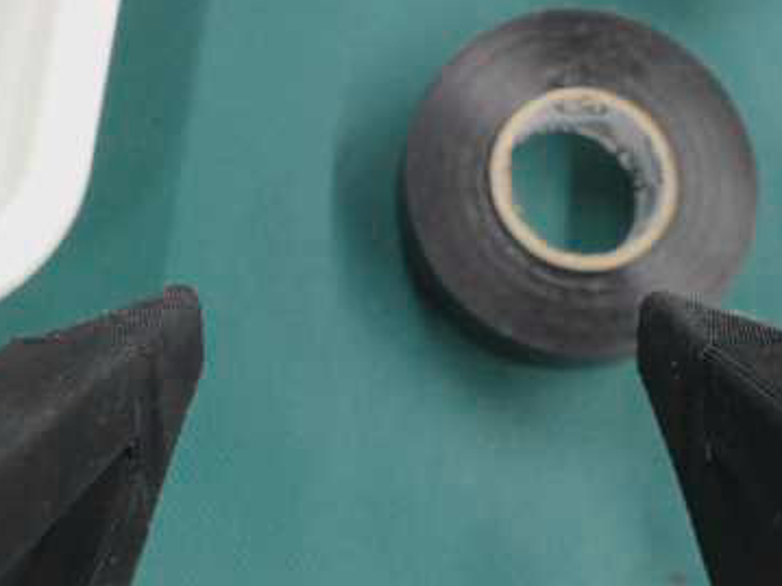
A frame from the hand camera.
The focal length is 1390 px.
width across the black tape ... 7cm.
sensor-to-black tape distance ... 28cm.
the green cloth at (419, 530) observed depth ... 27cm.
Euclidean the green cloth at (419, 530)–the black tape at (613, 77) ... 10cm.
